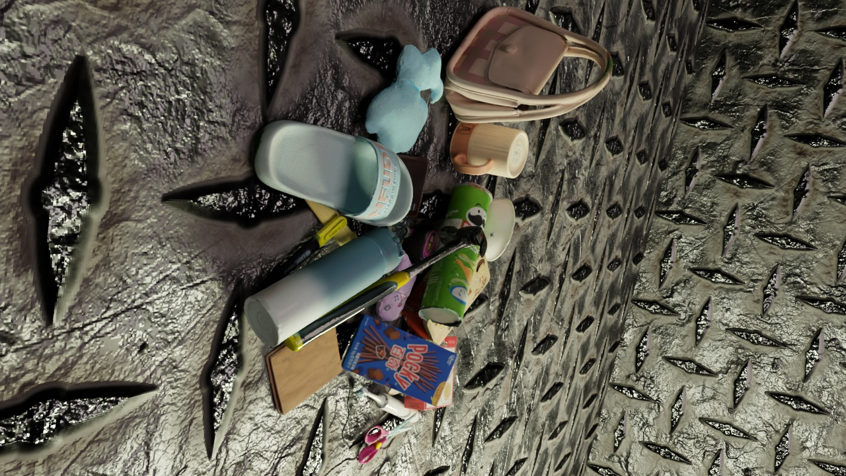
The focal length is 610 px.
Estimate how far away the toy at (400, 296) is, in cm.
93.7
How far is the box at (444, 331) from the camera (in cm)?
104.1
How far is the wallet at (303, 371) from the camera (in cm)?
81.0
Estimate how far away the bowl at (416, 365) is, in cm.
98.4
